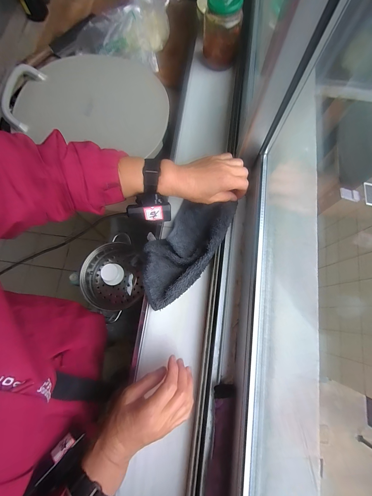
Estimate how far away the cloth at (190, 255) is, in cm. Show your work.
Edges: (237, 203), (148, 303)
Real size: about 24.8 cm
Apparent size = sqrt((237 - 148)^2 + (303 - 203)^2) = 134 px
Focal length: about 230 px
Depth = focal length * real size / apparent size = 230 * 24.8 / 134 = 42.6 cm
